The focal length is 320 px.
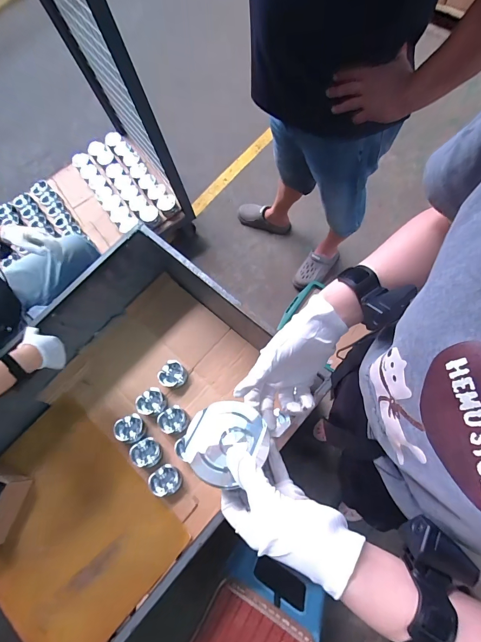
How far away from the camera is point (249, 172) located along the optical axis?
177.7cm

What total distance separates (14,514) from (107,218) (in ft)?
4.051

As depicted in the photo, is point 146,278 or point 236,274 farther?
point 236,274

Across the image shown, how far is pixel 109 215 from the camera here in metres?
1.626

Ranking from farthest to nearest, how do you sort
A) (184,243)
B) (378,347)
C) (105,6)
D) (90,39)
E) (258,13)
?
(184,243), (90,39), (105,6), (258,13), (378,347)

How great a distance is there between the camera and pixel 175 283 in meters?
1.175

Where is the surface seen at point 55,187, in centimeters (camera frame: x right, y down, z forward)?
(-87.2, -62.3, 168.5)

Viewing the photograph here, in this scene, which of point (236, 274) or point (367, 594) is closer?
point (367, 594)

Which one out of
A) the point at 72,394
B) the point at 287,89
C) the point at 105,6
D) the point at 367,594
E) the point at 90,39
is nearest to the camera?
the point at 367,594

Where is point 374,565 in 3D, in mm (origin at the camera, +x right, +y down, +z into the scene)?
(113, 208, 248)

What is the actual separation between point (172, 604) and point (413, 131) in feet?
7.045

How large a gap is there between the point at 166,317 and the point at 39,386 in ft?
1.474

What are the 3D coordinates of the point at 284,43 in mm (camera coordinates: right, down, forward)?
(96, -570, 710)

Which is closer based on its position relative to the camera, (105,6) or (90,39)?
(105,6)

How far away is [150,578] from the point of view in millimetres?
873

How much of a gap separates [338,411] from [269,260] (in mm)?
1291

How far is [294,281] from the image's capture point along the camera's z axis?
1528 mm

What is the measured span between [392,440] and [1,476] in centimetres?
112.8

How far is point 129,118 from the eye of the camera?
1663 mm

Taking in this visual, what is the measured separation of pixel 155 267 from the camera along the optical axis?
3.682 feet

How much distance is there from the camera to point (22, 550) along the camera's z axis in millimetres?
953

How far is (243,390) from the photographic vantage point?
0.347 meters

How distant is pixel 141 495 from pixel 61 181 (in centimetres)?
150.3
